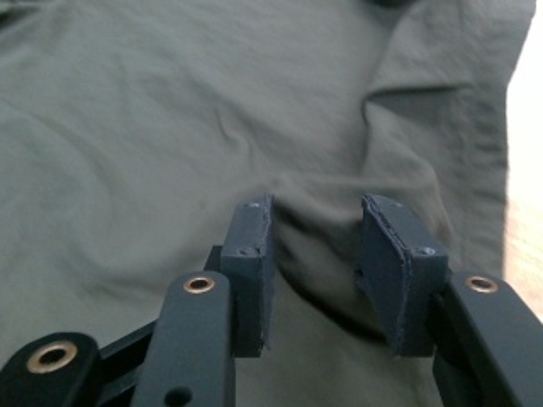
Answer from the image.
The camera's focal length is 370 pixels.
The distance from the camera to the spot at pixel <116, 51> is 8.1 inches.
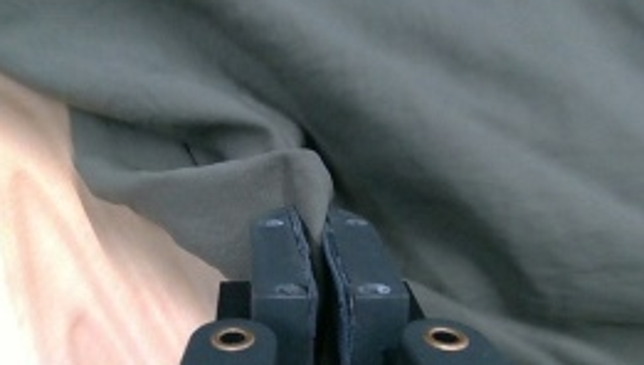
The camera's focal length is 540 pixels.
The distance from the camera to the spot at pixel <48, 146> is 6.0 inches.
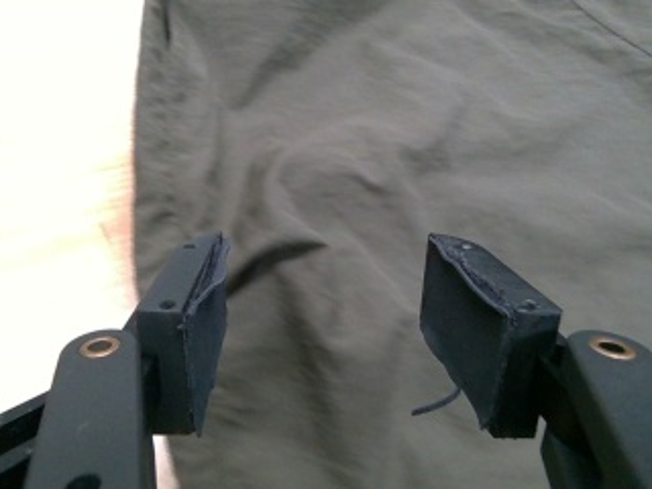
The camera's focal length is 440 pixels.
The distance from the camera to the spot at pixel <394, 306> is 5.8 inches.
